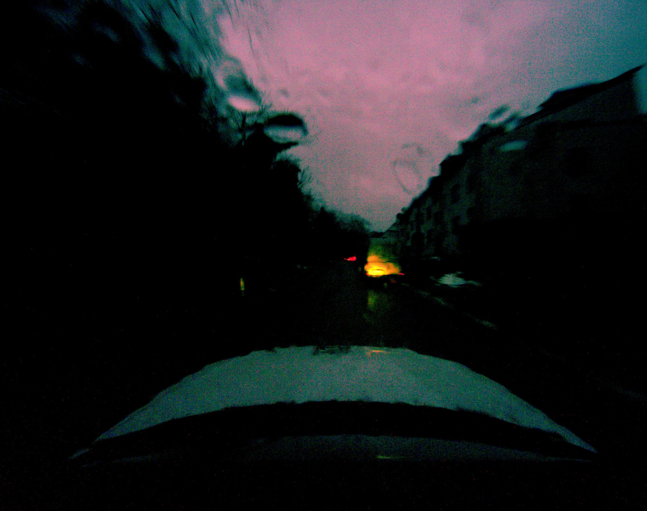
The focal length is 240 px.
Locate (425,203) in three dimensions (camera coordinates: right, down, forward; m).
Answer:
(12.17, -6.13, 30.07)

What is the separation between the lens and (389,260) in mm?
12909

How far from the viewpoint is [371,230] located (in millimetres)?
13042

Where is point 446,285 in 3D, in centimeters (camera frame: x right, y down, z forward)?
(581, 152, 1185)

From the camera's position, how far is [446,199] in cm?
2356

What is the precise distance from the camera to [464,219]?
19.7m

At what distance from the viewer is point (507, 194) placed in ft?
54.8

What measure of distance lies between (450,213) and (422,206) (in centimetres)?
969

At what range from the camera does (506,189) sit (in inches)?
658

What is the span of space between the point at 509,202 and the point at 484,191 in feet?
5.86

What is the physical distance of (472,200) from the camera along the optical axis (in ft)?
59.9

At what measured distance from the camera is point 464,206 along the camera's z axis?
19.7 meters

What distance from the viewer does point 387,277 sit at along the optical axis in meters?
12.8

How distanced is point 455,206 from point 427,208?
9.19 m

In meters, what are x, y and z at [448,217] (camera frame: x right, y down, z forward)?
(11.46, -3.43, 23.00)
